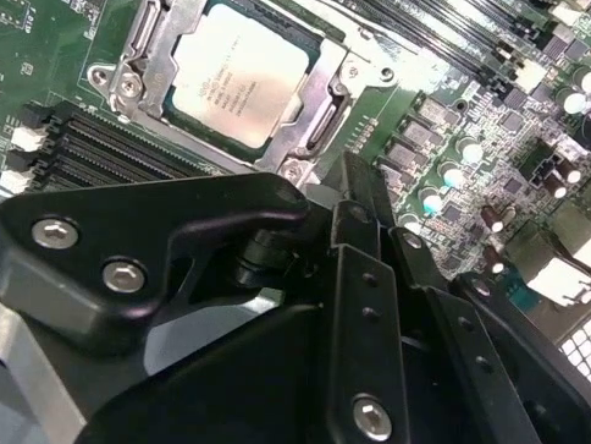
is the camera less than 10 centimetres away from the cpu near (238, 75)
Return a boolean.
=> False
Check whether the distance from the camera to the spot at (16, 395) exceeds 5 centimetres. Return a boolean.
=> True
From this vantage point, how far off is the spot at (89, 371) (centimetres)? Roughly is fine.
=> 7 centimetres.
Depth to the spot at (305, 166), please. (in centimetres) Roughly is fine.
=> 20 centimetres.
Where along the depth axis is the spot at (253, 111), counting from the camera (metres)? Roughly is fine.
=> 0.18 metres.
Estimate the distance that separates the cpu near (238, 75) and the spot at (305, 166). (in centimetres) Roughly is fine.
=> 5 centimetres.
